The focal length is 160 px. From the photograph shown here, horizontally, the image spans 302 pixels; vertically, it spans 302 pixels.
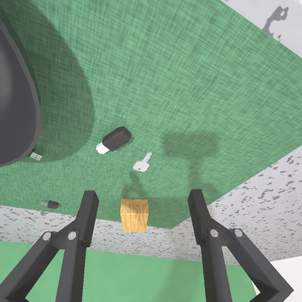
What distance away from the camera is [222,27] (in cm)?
12.1

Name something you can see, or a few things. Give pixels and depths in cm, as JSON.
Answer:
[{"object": "key", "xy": [142, 163], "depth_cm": 22.6}, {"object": "plug", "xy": [113, 140], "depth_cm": 17.9}, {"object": "block", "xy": [134, 214], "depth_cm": 28.7}]

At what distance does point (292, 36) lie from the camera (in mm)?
129

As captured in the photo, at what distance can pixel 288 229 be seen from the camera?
474mm

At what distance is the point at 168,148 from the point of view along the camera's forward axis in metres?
0.21

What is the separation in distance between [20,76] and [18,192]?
0.24m

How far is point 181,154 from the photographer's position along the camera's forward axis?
221 mm

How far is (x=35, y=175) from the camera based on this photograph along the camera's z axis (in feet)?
0.79

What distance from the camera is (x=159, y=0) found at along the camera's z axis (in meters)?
0.11

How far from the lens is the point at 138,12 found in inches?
4.42

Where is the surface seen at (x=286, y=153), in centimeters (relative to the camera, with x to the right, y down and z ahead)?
(18.8, 0.3, 22.8)

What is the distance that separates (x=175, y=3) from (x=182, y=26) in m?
0.01

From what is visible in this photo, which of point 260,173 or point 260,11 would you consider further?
point 260,173

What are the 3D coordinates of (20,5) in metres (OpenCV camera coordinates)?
(-0.090, -0.100, 0.106)

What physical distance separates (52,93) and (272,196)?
404 mm

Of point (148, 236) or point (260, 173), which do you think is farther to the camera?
point (148, 236)

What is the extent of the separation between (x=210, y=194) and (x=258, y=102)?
191mm
